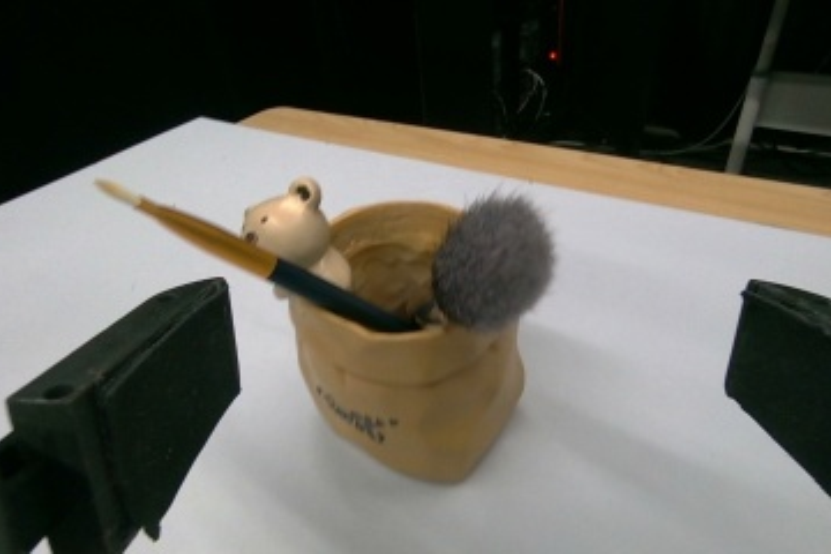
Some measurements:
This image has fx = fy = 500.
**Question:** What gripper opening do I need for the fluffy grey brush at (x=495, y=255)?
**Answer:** Something like 1.9 centimetres.

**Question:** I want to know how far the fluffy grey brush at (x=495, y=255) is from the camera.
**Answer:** It's about 8.6 centimetres away.

